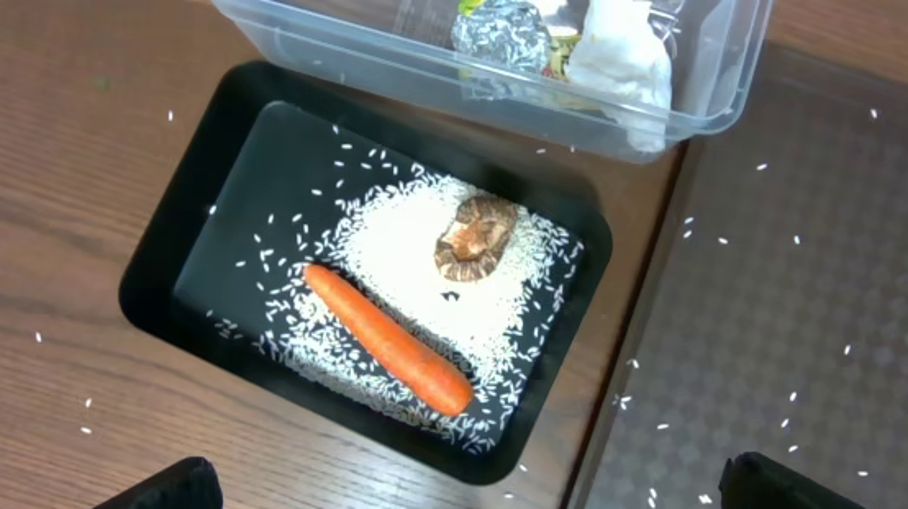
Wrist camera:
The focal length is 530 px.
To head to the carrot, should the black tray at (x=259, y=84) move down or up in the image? Down
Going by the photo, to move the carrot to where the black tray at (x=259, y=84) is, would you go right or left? Left
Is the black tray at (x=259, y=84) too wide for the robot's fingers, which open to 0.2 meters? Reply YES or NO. YES
